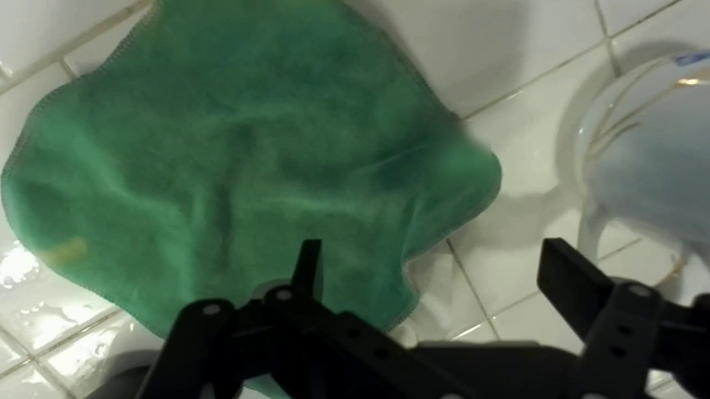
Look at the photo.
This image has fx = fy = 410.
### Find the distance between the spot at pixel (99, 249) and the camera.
approx. 20.4 centimeters

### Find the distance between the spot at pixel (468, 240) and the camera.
approx. 23.0 centimeters

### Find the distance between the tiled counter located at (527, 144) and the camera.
approx. 21.5 centimeters

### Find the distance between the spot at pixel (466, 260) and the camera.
approx. 23.4 centimeters

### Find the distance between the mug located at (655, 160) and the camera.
approx. 15.7 centimeters

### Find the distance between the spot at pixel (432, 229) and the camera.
approx. 20.1 centimeters

